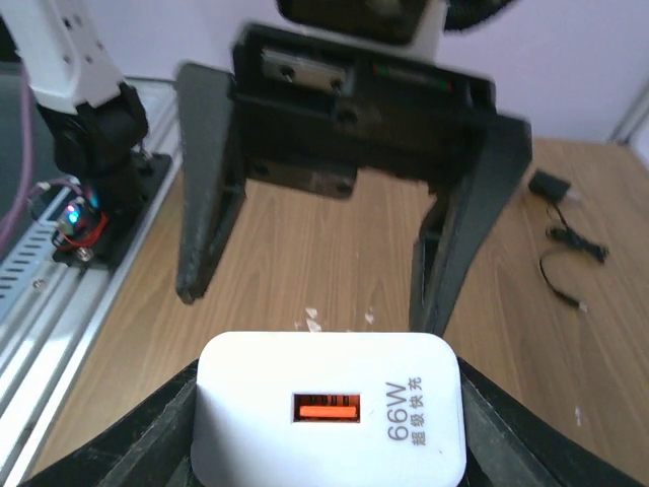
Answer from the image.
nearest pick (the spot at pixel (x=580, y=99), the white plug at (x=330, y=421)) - The white plug at (x=330, y=421)
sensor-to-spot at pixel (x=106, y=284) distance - 41 cm
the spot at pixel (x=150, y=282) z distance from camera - 41 cm
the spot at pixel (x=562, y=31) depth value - 59 cm
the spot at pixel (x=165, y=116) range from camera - 63 cm
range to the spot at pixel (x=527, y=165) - 14 cm
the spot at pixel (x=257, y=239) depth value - 46 cm
